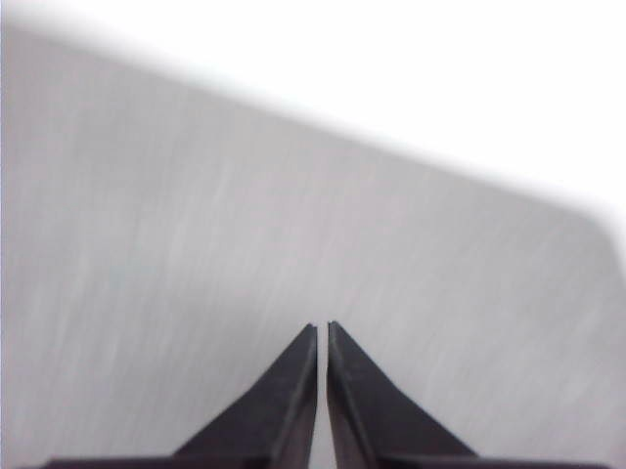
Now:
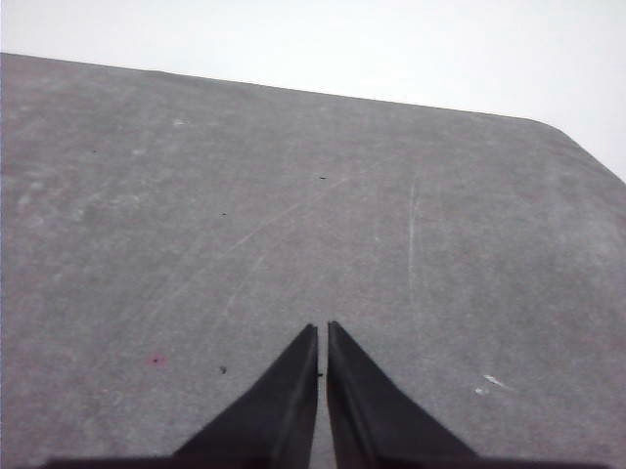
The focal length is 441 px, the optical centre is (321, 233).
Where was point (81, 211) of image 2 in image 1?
[111, 355]
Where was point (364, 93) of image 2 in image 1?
[416, 155]
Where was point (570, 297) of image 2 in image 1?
out of view
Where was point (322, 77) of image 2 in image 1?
[375, 133]
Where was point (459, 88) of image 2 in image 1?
[518, 172]
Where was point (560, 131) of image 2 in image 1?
[611, 235]
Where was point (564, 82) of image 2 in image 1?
out of view
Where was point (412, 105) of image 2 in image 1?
[464, 173]
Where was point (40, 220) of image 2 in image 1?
[73, 366]
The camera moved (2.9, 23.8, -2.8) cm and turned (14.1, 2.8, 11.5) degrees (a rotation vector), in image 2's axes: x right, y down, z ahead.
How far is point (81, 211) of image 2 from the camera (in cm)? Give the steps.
In image 1: (111, 355)
Lens distortion: small
Without the rotation = (111, 355) rotated by (-14.1, -2.8, -11.5) degrees = (101, 538)
Disparity in y = 538 − 211 = 327 px
Pixels from centre = 538 − 233 = 305 px
Depth = (focal length × move down − pixels from centre × move ahead) / disparity = (441 × 23.8 − 305 × (-2.8)) / 327 = (10495.8 − (-854)) / 327 = 11349.8 / 327 = 34.7 cm
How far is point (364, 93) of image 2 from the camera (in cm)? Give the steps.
In image 1: (416, 155)
Lens distortion: small
Without the rotation = (416, 155) rotated by (-14.1, -2.8, -11.5) degrees = (386, 249)
Disparity in y = 249 − 93 = 156 px
Pixels from centre = 249 − 233 = 16 px
Depth = (focal length × move down − pixels from centre × move ahead) / disparity = (441 × 23.8 − 16 × (-2.8)) / 156 = (10495.8 − (-44.8)) / 156 = 10540.6 / 156 = 67.6 cm
